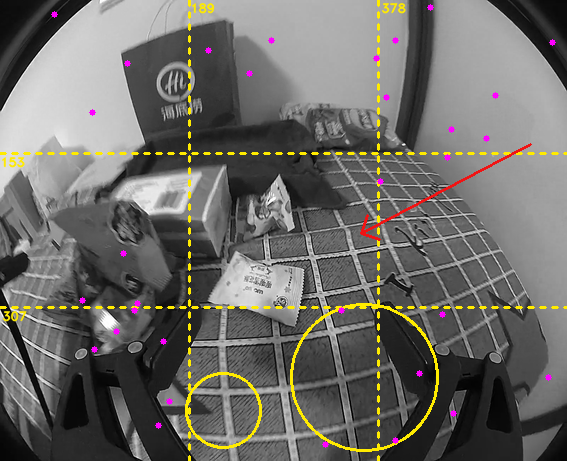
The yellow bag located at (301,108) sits 41.7cm from the camera.
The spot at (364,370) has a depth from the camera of 14.5cm.
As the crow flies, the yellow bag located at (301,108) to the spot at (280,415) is 51.2cm.
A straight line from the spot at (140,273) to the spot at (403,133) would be 69.7cm long.
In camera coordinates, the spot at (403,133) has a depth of 53.1cm.
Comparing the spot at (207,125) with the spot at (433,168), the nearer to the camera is the spot at (207,125).
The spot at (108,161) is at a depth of 41.1cm.
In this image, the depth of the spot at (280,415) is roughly 12.3cm.
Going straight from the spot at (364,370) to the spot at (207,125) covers 47.6cm.
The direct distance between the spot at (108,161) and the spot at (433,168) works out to 88.8cm.
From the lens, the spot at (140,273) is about 13.4cm away.
